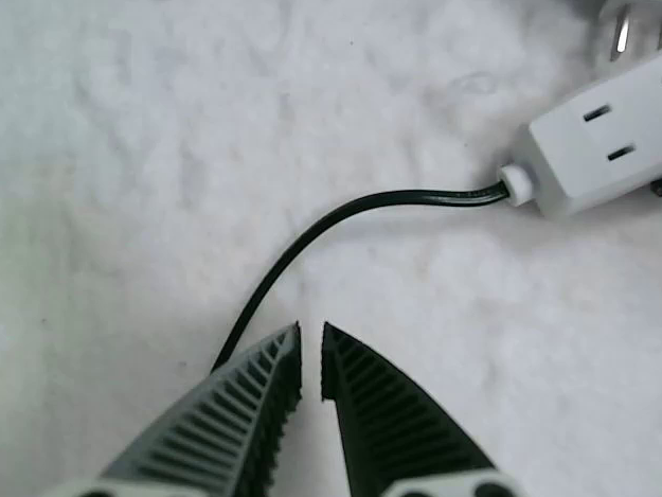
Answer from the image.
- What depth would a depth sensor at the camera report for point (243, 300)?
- The range from the camera to point (243, 300) is 146 millimeters.
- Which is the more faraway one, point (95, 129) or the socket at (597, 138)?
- Measured from the camera, the farther of point (95, 129) and the socket at (597, 138) is point (95, 129).
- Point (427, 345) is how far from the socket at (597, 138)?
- The real-world distance between the socket at (597, 138) and point (427, 345) is approximately 72 millimeters.
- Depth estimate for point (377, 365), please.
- In camera coordinates, point (377, 365) has a depth of 110 millimeters.
